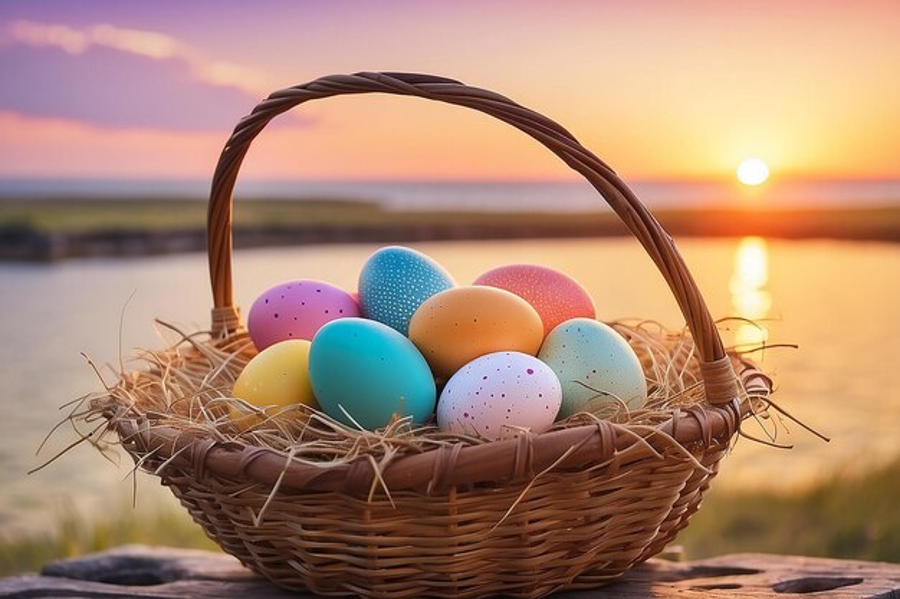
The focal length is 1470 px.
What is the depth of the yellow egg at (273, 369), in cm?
58.2
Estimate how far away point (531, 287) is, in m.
0.641
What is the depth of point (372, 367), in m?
0.554
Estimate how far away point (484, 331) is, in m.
0.582
